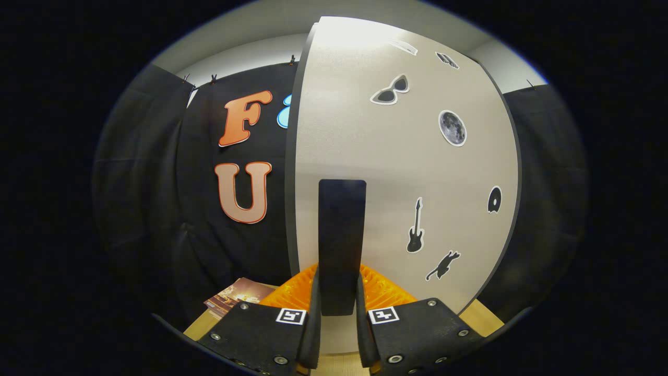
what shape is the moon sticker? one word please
round
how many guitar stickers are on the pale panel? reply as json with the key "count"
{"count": 1}
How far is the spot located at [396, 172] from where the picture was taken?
Around 14.3 cm.
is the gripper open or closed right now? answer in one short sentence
the gripper looks closed around a dark upright piece.
